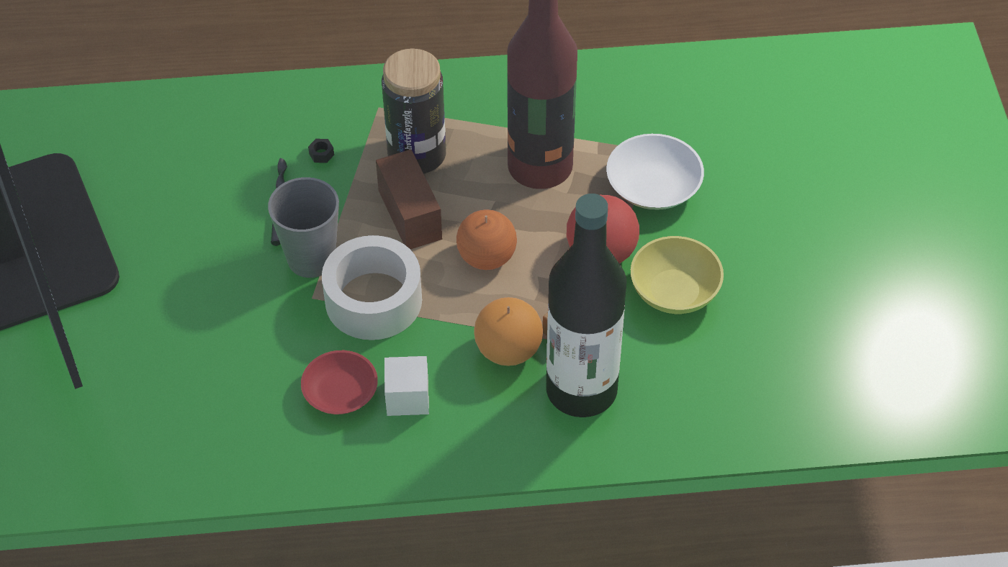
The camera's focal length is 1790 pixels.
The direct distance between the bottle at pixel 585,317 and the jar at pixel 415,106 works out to 38 cm.
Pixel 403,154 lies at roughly 202 cm from the camera.
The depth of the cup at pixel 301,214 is 198 cm.
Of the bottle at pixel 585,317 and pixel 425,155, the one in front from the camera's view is the bottle at pixel 585,317.
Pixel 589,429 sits 187 cm from the camera.
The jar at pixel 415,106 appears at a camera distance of 198 cm.
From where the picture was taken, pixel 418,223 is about 198 cm away.
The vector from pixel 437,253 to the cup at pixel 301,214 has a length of 16 cm.
